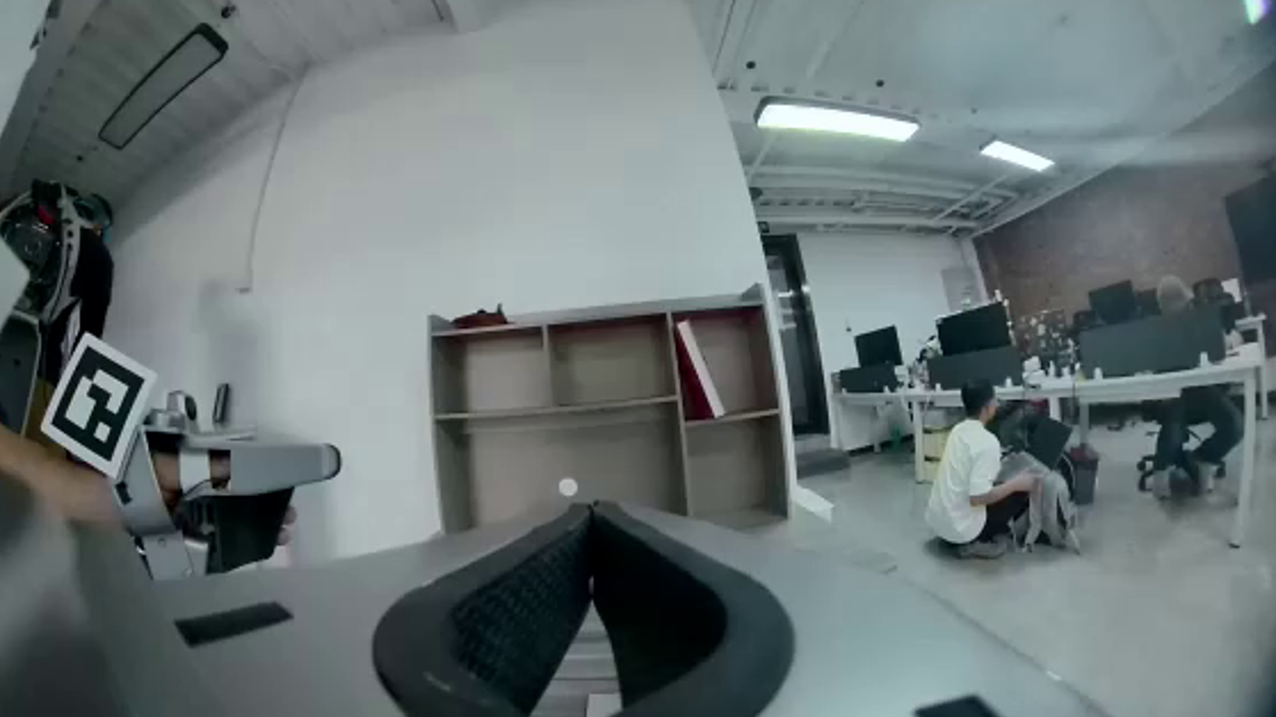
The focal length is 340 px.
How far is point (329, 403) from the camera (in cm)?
99.6
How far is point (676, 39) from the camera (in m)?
1.164
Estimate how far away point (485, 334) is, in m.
0.913
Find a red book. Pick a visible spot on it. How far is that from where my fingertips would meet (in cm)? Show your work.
Where the fingertips would meet: at (570, 496), depth ≈ 10.7 cm
Red book: at (697, 366), depth ≈ 77.6 cm
Ahead = object depth - fingertip depth = 77.6 - 10.7 = 66.9 cm
Right of the fingertips ≈ 25.0 cm
Down from the fingertips ≈ 2.1 cm
Total distance = √(ahead² + right² + down²) = √(66.9² + 25.0² + 2.1²) = 71.4 cm
